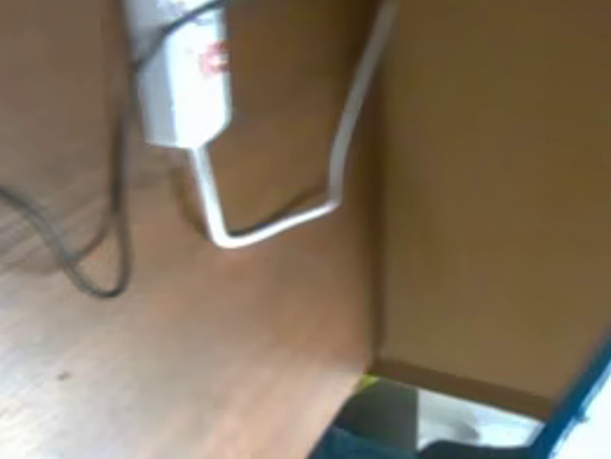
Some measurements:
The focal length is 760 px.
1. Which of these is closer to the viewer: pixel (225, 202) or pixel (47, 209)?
pixel (47, 209)
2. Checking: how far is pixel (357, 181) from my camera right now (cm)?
82
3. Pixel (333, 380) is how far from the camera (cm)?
83
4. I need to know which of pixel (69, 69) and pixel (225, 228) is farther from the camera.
pixel (225, 228)
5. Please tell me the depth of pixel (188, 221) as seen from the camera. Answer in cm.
54
